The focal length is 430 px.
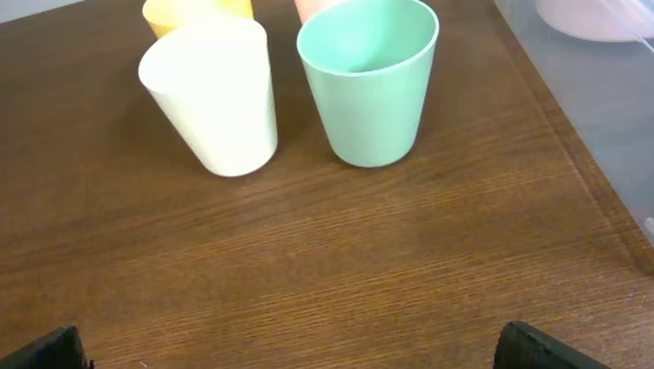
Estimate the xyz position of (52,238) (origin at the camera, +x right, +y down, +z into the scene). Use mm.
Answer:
(-192, 38, 284)

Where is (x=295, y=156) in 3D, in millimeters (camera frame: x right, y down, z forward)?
(-23, -19, 303)

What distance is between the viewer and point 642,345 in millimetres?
198

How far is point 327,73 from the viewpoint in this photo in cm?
22.1

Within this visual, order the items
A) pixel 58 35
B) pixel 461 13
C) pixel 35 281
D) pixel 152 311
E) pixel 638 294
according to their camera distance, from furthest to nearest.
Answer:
pixel 58 35, pixel 461 13, pixel 35 281, pixel 152 311, pixel 638 294

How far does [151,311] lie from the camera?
0.239 meters

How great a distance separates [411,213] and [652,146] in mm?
118

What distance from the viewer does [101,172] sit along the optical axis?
321 mm

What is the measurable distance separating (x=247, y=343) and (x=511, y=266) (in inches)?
5.67

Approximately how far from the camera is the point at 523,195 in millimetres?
258

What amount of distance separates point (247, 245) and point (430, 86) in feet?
0.597

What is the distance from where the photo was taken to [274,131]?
0.962 ft

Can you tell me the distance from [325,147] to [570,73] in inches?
6.27

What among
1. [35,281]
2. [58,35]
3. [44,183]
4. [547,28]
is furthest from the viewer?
[58,35]

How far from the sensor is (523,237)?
24.0cm

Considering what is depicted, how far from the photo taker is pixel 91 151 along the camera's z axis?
1.113 feet

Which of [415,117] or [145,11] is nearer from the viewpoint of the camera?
[415,117]

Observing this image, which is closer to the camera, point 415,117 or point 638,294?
point 638,294

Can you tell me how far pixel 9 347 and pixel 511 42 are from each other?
408mm

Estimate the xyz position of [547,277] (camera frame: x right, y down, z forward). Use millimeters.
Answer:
(112, 47, 224)

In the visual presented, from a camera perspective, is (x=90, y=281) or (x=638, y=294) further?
(x=90, y=281)

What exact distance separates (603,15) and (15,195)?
0.405 m

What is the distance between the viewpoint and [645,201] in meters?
0.225
